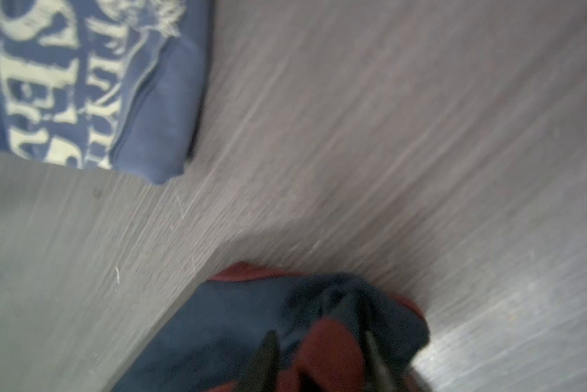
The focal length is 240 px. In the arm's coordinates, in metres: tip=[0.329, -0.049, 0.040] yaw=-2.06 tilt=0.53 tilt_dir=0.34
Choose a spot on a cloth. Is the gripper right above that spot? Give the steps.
Cloth: pixel (104, 58)
Going straight down, the gripper lands at: (346, 303)
Error right in the image ≈ -0.113 m
Error up in the image ≈ 0.115 m
Image right, in the arm's axes = (cos(yaw), sin(yaw)) = (cos(-2.06), sin(-2.06)) = (-0.470, -0.883)
Image up, in the arm's axes = (-sin(yaw), cos(yaw)) = (0.883, -0.470)
Move = error right × image right + error up × image up = -0.113 × (-0.470, -0.883) + 0.115 × (0.883, -0.470) = (0.155, 0.046) m
Target = tip + move = (0.329, -0.049) + (0.155, 0.046) = (0.484, -0.003) m
Length of the move = √(0.155² + 0.046²) = 0.162 m
Lined up (within 0.02 m)? 0.162 ≥ 0.02, so no
